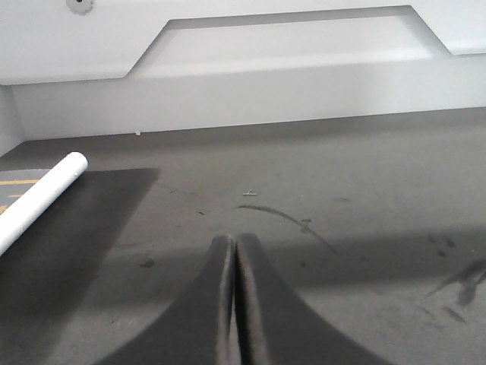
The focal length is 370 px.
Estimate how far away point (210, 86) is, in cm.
83.9
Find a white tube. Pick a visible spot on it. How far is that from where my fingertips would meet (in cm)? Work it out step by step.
Where the fingertips would meet: at (235, 260), depth ≈ 12.0 cm
White tube: at (26, 209), depth ≈ 46.2 cm
Ahead = object depth - fingertip depth = 46.2 - 12.0 = 34.2 cm
Right of the fingertips ≈ -25.5 cm
Down from the fingertips ≈ 2.3 cm
Straight-line distance = √(ahead² + right² + down²) = √(34.2² + (-25.5)² + 2.3²) = 42.7 cm
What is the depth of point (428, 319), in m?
0.303
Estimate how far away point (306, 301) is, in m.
0.329
